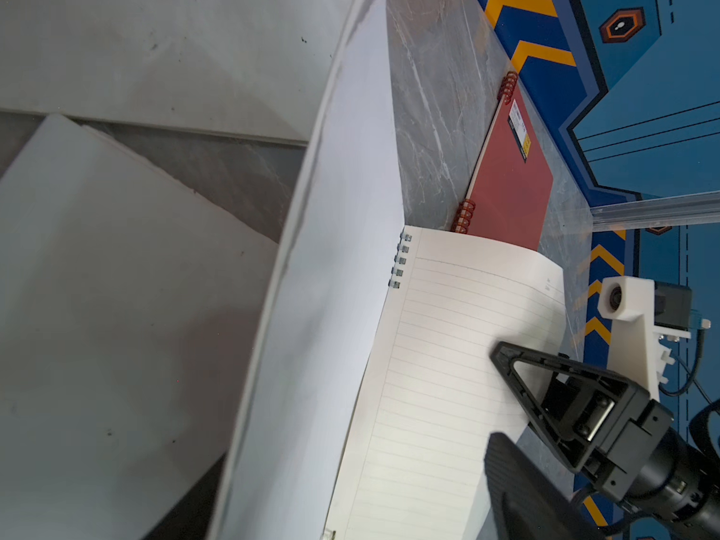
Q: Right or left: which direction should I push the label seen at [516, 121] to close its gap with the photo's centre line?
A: left
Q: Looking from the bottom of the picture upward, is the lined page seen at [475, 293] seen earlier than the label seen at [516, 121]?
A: yes
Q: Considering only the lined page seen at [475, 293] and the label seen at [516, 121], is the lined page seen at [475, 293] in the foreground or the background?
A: the foreground
